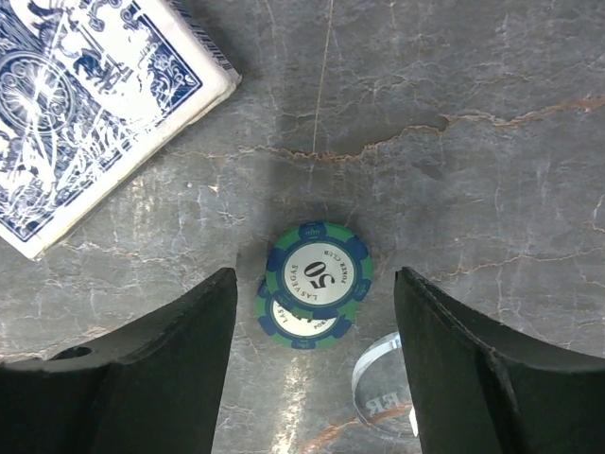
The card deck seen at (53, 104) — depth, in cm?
Looks like 12 cm.
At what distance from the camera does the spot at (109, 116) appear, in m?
The depth is 0.12 m.
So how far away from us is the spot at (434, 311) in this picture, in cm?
Its depth is about 10 cm.
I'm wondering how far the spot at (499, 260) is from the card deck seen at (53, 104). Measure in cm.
About 16 cm apart.
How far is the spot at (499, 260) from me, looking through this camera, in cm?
The spot at (499, 260) sits about 16 cm away.
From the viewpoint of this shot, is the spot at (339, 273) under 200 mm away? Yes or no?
yes
